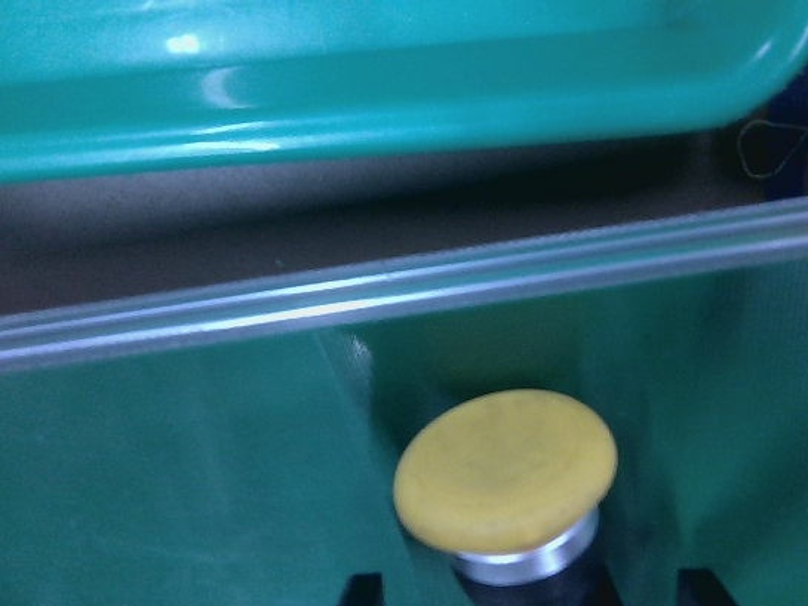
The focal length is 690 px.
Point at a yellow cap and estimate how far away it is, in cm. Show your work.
Pixel: (512, 465)
Edge pixels: (396, 471), (614, 471)
Span in pixels = 614 − 396 = 218 px
Real span ≈ 3.9 cm
Depth = focal length × real span ÷ span in pixels = 690 × 3.9 ÷ 218 = 12.3 cm
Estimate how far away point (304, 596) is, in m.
0.162
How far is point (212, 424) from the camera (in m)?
0.145
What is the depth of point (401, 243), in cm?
19.4
